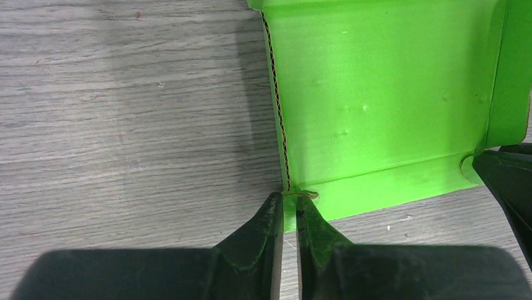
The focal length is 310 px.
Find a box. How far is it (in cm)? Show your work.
Position in the image: (404, 69)
Endpoints: (275, 106), (528, 106)
Size in the image = 528 − 275 = 253 px
Real size ≈ 11.9 cm
Distance = focal length × real size ÷ size in the image = 310 × 11.9 ÷ 253 = 14.6 cm
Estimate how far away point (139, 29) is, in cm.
11.1
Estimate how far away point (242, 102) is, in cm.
13.0
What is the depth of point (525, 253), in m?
0.139
